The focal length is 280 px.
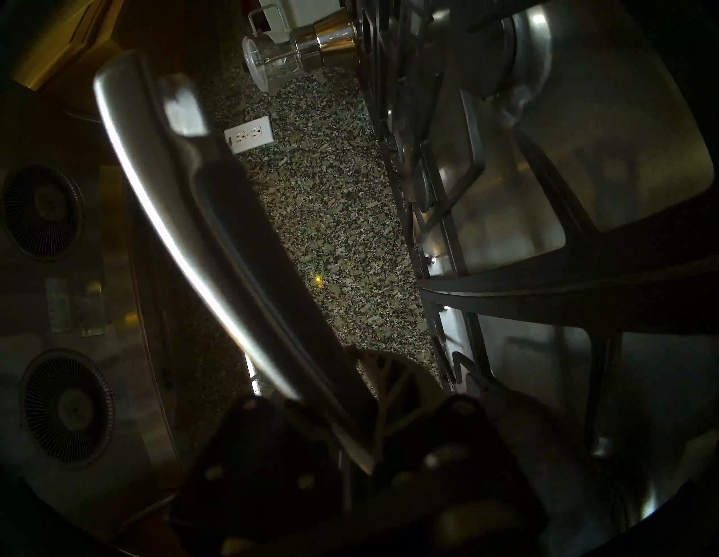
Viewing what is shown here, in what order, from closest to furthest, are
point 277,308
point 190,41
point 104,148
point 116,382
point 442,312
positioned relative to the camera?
point 277,308, point 442,312, point 116,382, point 104,148, point 190,41

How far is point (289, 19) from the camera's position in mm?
528

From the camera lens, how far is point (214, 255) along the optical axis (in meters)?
0.06

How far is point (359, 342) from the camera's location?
55.1cm

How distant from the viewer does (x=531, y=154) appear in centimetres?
10.3

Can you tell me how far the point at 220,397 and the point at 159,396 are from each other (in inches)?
5.30

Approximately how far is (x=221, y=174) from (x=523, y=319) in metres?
0.15

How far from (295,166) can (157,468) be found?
2.400ft

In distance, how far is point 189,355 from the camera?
1.890ft

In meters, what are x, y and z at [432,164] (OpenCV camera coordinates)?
(0.070, -0.101, 0.239)

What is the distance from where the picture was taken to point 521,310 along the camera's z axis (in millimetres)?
140

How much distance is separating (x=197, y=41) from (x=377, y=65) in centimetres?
68.0

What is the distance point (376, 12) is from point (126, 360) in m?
0.73

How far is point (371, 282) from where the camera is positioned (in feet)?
1.82

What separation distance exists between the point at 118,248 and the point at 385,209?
1.943 feet

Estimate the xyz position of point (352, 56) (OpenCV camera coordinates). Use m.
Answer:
(-0.004, -0.359, 0.403)

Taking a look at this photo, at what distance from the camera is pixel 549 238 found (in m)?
0.11

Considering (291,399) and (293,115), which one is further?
(293,115)

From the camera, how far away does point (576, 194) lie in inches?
3.57

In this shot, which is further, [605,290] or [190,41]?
[190,41]

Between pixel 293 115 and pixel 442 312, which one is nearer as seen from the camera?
pixel 442 312

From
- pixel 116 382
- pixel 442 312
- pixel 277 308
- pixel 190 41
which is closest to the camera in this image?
pixel 277 308

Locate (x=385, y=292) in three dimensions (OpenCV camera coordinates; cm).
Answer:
(6.2, 3.4, 55.2)
